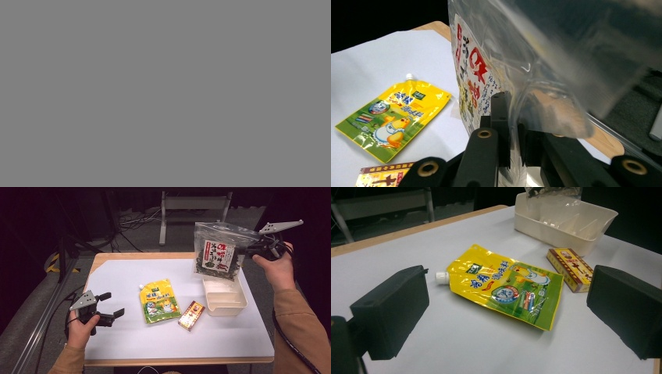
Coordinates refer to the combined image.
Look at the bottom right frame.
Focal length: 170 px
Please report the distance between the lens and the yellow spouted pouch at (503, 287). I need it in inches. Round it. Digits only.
11
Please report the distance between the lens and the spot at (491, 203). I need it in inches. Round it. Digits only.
57
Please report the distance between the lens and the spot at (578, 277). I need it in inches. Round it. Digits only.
12
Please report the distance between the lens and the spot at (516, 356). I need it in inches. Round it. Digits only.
8
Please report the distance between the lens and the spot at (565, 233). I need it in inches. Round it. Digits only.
16
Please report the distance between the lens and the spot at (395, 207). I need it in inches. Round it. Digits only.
59
